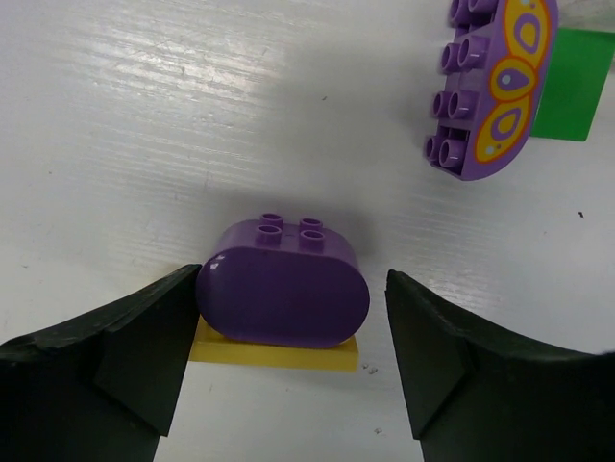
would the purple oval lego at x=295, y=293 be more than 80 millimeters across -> no
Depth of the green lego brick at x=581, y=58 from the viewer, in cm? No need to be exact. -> ~11 centimeters
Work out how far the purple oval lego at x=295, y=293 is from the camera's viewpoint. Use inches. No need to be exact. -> ~5 inches
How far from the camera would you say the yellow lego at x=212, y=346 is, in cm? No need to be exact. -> ~13 centimeters
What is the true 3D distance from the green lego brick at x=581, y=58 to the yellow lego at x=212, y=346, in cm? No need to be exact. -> ~15 centimeters
